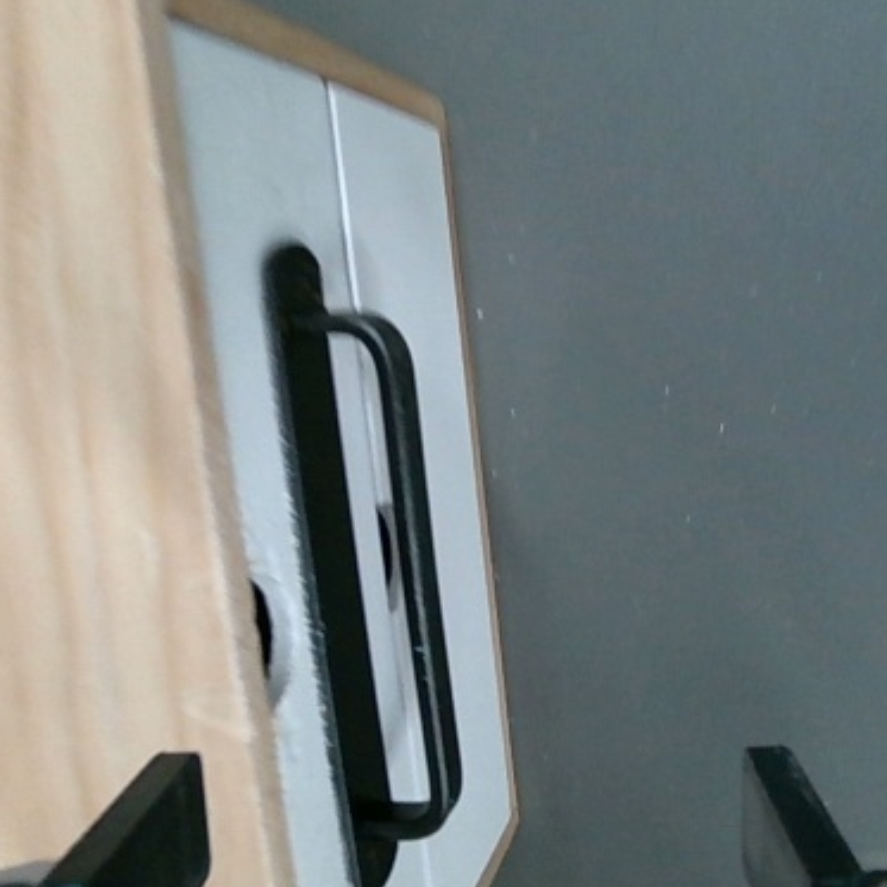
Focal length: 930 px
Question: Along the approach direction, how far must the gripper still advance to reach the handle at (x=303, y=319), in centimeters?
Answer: 10.4 cm along the approach axis.

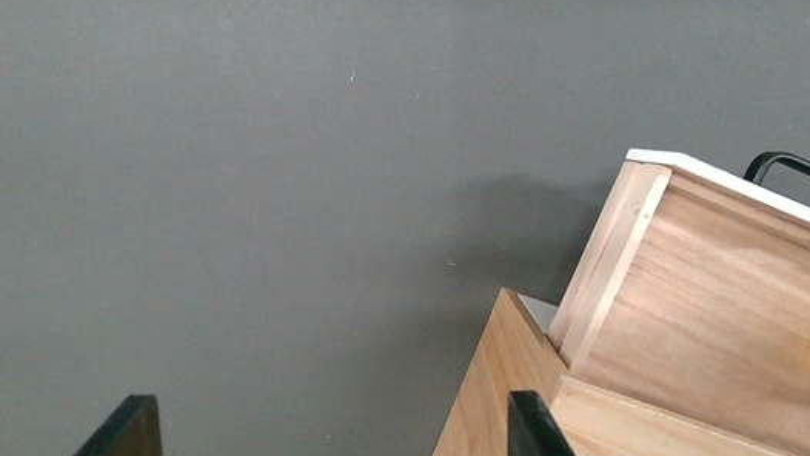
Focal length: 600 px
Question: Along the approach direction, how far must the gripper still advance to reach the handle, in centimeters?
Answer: 27.0 cm along the approach axis.

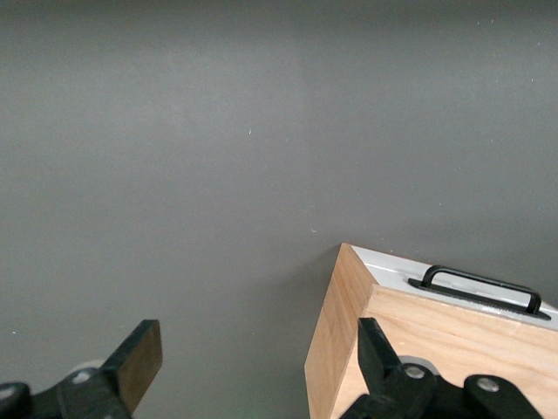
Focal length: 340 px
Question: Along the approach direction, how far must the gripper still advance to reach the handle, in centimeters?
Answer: 29.1 cm along the approach axis.

